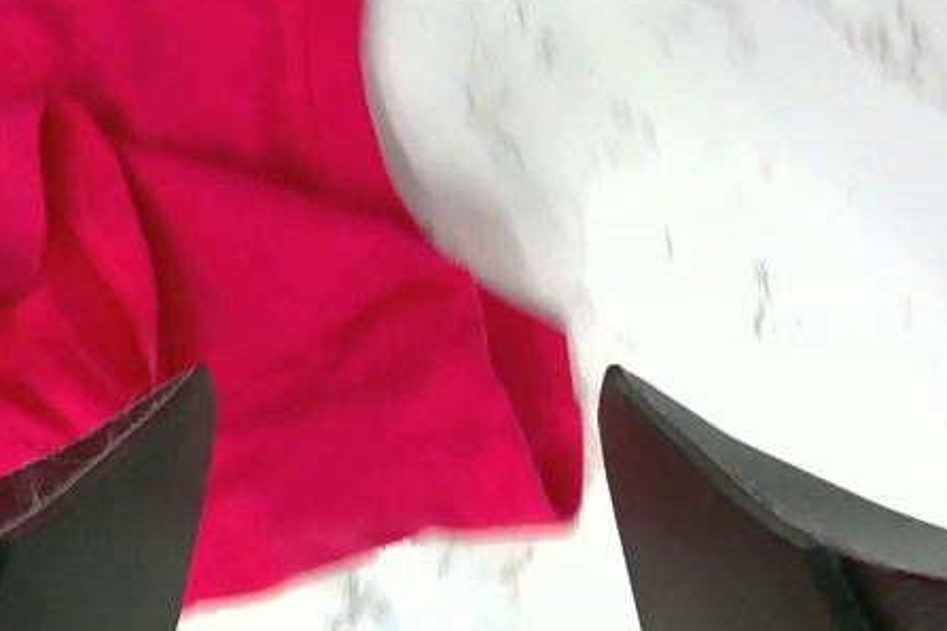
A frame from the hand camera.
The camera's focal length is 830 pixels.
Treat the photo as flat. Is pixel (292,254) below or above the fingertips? Pixel (292,254) appears above the fingertips in the photo.
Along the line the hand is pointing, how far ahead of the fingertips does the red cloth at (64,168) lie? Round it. 5 in along the approach axis.
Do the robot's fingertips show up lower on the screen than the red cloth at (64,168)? Yes.
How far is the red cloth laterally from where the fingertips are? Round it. Estimate: 4 in left.
